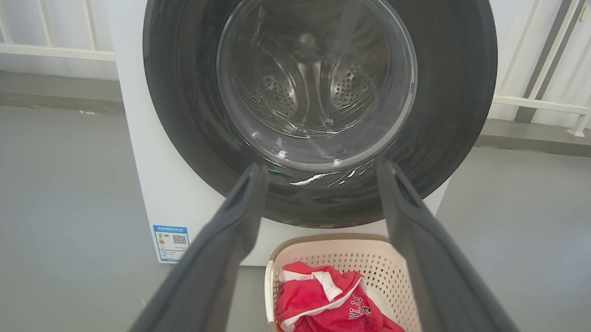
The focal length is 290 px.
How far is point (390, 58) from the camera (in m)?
0.457
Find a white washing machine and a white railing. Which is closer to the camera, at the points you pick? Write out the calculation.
White washing machine: at (305, 35), depth ≈ 45.9 cm
White railing: at (588, 108), depth ≈ 154.7 cm
Compare the depths: 45.9 < 154.7
Closer to the camera: white washing machine
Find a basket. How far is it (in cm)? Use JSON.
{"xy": [354, 251], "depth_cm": 64.8}
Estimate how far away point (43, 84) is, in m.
1.364
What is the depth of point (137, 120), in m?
0.483
